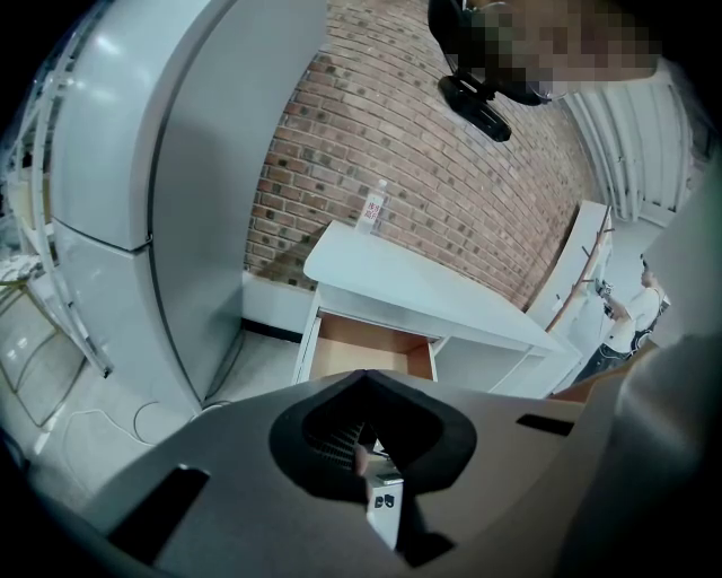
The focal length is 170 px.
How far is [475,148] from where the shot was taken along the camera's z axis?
1.975 feet

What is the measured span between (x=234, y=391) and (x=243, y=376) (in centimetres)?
8.4

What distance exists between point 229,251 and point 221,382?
0.583 m

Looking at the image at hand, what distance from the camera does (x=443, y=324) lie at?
333 millimetres

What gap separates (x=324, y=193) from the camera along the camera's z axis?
651 mm

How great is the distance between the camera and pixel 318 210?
2.237 ft

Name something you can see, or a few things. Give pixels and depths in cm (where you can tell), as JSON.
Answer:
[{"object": "bottle", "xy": [371, 208], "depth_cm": 60.6}, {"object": "drawer", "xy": [367, 348], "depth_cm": 43.4}, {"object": "tall grey cabinet", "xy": [169, 169]}]

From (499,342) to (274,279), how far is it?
36.48 inches

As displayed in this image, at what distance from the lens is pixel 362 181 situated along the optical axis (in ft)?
2.124

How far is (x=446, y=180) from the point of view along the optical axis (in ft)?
2.219

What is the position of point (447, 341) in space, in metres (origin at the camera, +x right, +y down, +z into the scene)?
(0.207, 0.127, 0.382)

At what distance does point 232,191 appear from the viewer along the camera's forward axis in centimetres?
39.5

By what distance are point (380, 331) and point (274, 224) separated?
0.652m

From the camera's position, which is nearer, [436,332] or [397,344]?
[436,332]

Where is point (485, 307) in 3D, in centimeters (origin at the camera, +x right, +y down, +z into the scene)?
(39.7, 5.8, 47.9)

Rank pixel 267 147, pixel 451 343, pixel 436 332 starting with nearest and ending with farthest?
pixel 436 332 → pixel 451 343 → pixel 267 147

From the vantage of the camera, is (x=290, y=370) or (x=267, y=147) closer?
(x=267, y=147)

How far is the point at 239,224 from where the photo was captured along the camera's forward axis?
523 millimetres
